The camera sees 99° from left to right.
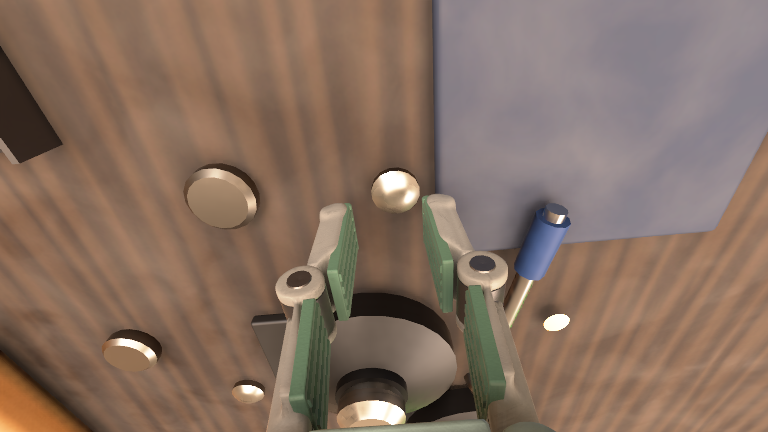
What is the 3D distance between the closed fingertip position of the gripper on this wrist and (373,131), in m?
0.052

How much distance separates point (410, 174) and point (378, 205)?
0.073 ft

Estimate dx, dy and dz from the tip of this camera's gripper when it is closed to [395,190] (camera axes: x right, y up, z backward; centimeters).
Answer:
(0.3, 2.3, -2.2)

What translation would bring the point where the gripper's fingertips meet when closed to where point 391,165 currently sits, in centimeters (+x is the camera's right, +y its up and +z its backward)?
(0.1, 3.5, -2.5)

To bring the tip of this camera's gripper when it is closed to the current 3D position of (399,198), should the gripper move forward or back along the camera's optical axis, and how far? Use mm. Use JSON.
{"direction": "forward", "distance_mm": 24}

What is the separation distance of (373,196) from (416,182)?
0.022 meters

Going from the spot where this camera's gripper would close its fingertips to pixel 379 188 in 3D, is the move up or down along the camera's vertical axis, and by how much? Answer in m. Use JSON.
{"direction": "up", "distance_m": 0.024}

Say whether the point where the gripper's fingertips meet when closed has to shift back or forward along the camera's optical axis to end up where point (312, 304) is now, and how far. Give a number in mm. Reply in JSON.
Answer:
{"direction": "back", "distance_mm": 41}

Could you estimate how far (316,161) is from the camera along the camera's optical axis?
159mm

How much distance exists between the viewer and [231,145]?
0.154 metres

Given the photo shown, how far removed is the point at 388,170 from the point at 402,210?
22mm

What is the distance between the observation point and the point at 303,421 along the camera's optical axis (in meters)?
0.074

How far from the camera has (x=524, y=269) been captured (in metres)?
0.171

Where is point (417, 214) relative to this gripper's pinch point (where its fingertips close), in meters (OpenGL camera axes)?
(0.015, 0.011, -0.040)

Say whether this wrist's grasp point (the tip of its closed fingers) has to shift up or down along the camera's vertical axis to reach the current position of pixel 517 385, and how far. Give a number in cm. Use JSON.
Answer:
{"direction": "down", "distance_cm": 2.8}

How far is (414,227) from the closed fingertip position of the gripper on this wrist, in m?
0.047

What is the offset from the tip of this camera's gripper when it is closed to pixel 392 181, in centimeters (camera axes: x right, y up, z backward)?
(0.2, 2.7, -2.1)

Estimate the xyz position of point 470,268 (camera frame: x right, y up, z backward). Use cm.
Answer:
(2.6, -1.6, -9.9)

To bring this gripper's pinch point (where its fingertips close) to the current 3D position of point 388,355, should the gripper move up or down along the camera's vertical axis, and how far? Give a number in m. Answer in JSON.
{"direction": "down", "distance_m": 0.070}

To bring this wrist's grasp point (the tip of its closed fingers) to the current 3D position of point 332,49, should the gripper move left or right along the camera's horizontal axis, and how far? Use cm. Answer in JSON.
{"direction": "left", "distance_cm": 2.3}
